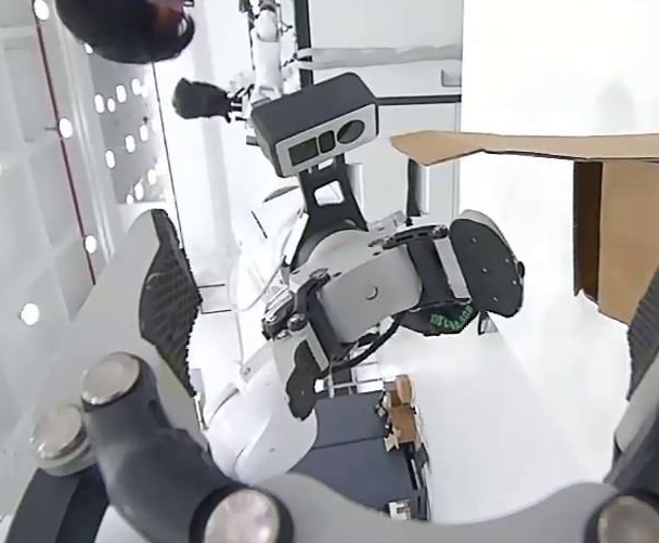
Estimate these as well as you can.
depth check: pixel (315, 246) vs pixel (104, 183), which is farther pixel (104, 183)
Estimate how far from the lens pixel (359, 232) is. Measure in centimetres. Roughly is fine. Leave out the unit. 35
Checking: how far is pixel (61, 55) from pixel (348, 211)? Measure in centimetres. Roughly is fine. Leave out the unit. 792
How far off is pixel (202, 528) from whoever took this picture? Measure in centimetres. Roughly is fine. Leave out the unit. 7
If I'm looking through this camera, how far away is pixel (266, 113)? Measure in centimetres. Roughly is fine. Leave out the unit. 29
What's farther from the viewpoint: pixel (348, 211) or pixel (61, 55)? pixel (61, 55)
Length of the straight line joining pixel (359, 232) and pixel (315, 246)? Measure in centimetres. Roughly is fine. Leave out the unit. 3
